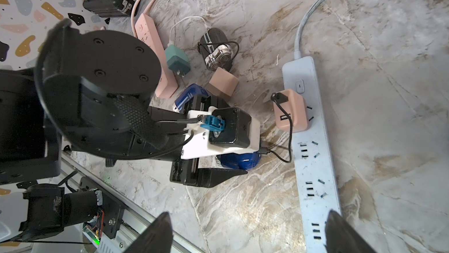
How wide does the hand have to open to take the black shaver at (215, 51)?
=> 5.4 cm.
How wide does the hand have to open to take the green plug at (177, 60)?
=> 4.5 cm.
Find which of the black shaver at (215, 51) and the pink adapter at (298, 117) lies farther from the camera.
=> The black shaver.
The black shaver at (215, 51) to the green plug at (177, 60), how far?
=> 9.1 cm.
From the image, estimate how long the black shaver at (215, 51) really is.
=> 7.8 cm.
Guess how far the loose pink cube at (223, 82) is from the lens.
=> 32.5 cm.
